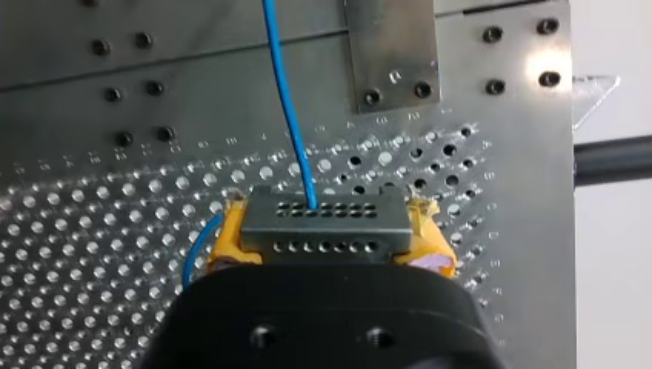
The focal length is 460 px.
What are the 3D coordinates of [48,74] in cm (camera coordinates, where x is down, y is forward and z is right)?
(-9.0, 34.1, -20.5)

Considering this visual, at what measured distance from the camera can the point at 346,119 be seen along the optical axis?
1.044 ft

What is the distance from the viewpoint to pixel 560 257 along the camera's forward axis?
32.2cm

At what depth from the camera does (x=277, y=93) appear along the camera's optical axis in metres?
0.32

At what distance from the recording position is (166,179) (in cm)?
34.8

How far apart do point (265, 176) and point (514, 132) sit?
173mm

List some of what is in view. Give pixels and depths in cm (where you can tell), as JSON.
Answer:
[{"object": "blue cable", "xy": [288, 99]}, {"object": "counter", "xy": [93, 231], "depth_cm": 36.7}, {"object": "connector", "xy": [323, 222]}]

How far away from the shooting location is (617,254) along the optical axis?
34.3 centimetres

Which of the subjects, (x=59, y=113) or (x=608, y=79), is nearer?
(x=608, y=79)

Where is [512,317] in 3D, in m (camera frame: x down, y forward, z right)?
(0.087, 0.337, 0.134)

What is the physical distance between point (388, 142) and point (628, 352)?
25.0 centimetres

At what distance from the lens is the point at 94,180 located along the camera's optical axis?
35.6 centimetres

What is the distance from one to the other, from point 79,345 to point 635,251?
453 mm

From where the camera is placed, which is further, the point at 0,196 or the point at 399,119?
the point at 0,196

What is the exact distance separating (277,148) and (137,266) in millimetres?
151

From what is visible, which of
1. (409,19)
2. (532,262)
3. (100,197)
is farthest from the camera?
(100,197)

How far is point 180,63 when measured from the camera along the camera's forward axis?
32.5 cm

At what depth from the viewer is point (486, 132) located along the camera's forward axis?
30.8 centimetres
